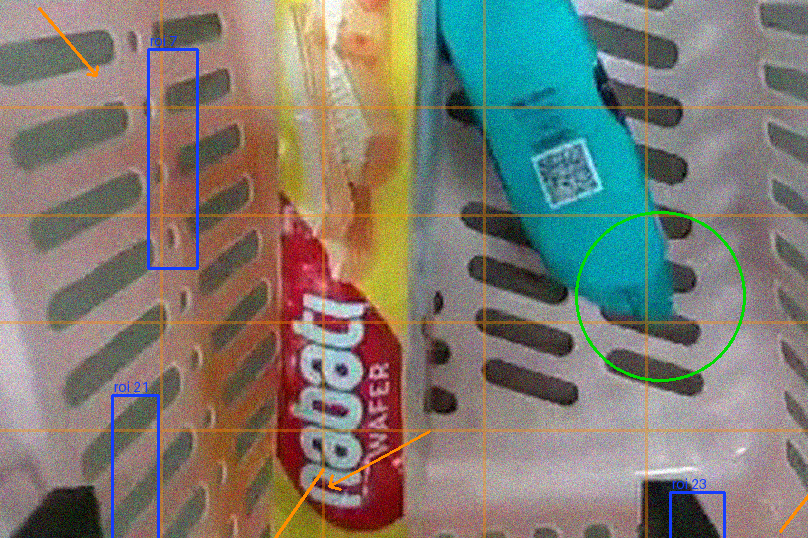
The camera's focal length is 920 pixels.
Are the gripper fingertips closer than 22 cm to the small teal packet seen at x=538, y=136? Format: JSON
{"estimate": true}

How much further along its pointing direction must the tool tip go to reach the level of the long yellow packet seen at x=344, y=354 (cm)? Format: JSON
{"estimate_cm": 5.4}

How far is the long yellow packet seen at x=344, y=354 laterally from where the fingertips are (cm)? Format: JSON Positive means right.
{"right_cm": -1.1}

